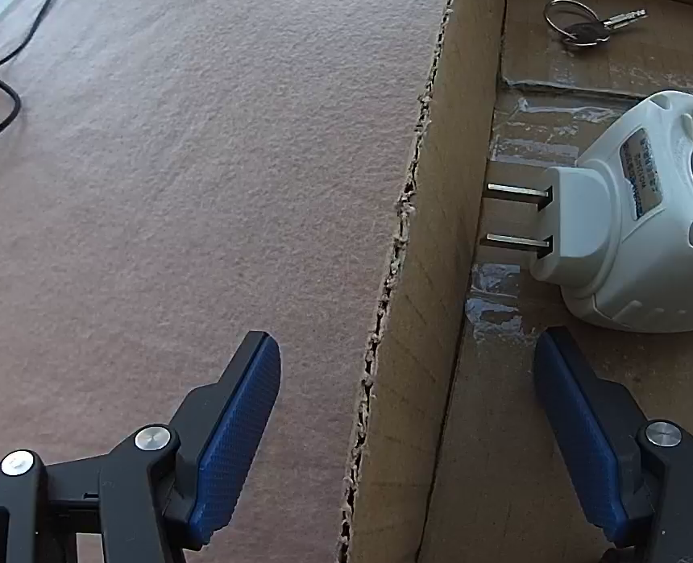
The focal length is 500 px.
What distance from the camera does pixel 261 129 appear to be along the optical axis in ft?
0.592

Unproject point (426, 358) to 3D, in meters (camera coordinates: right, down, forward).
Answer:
(0.016, 0.016, 0.100)

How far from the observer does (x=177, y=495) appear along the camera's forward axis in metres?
0.074

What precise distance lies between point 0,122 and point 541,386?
0.292 meters

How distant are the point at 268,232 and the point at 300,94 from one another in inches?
2.40

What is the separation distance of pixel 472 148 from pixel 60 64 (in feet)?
0.796

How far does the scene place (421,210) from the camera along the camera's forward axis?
0.286 ft

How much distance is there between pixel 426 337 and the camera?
0.324 feet

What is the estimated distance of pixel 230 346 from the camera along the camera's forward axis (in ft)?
0.488

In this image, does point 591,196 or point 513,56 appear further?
point 513,56

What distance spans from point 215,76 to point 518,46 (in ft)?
0.422

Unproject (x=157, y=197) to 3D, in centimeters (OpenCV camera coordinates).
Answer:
(-7.2, -3.0, 17.7)

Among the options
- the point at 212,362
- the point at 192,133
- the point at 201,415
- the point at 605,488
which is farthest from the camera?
the point at 192,133

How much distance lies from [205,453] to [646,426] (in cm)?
7.7

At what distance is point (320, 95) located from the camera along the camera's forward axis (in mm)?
182

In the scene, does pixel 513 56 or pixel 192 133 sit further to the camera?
pixel 192 133

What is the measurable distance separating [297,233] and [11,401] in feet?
0.426

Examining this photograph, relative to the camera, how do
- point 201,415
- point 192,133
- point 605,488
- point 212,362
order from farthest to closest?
point 192,133, point 212,362, point 201,415, point 605,488

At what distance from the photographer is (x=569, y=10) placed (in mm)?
172

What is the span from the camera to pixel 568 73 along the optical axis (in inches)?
6.21

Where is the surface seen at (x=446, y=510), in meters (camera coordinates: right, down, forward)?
(0.023, 0.058, 0.114)

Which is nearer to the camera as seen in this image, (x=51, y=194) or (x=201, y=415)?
(x=201, y=415)

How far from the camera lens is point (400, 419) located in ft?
0.280
